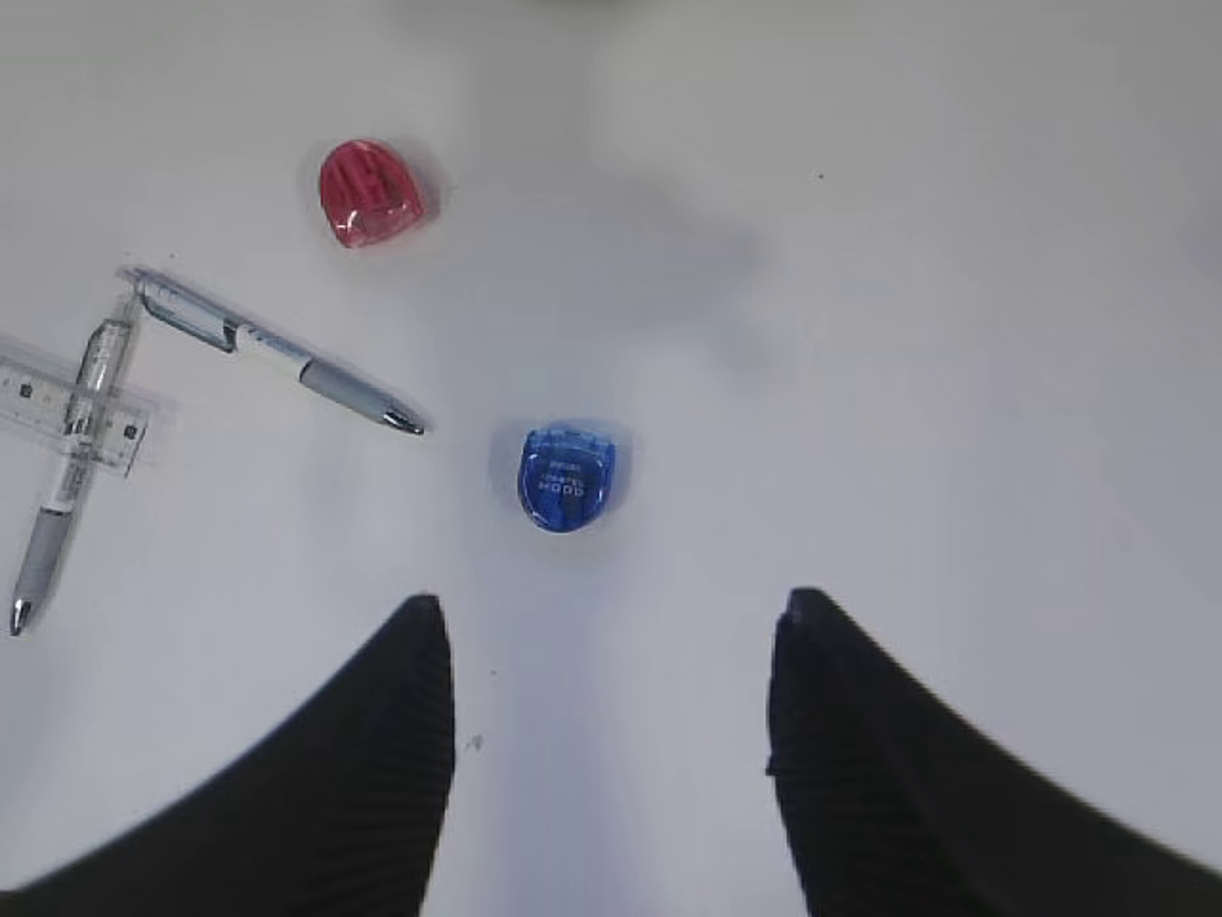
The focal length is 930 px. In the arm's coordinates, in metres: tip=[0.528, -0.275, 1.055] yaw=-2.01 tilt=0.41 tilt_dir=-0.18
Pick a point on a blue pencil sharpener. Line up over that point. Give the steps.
Blue pencil sharpener: pixel (569, 476)
Going straight down, the gripper lands at: (668, 464)
Offset right in the picture ≈ -0.038 m
Offset up in the picture ≈ -0.004 m
Picture right, in the arm's axes = (cos(yaw), sin(yaw)) = (cos(-2.01), sin(-2.01)) = (-0.425, -0.905)
Picture up, in the arm's axes = (-sin(yaw), cos(yaw)) = (0.905, -0.425)
Move = offset right · picture right + offset up · picture up = -0.038 · (-0.425, -0.905) + (-0.004) · (0.905, -0.425) = (0.013, 0.036) m
Target = tip + move = (0.528, -0.275) + (0.013, 0.036) = (0.541, -0.239) m
Length of the move = √(0.013² + 0.036²) = 0.038 m
Already lined up (within 0.02 m)? 0.038 ≥ 0.02, so no
